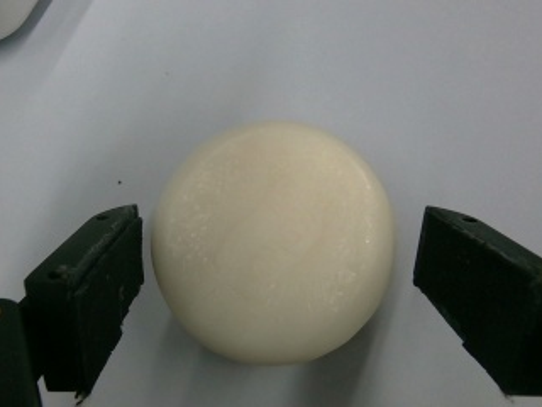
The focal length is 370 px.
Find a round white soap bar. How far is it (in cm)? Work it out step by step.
Location: (273, 233)
Opposite edges: (272, 122), (272, 363)
Apparent size = 363 - 122 = 241 px
Real size ~ 6.3 cm
Distance = focal length * real size / apparent size = 370 * 6.3 / 241 = 9.7 cm
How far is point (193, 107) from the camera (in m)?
0.14
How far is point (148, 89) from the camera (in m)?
0.14
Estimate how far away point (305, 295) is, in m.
0.09
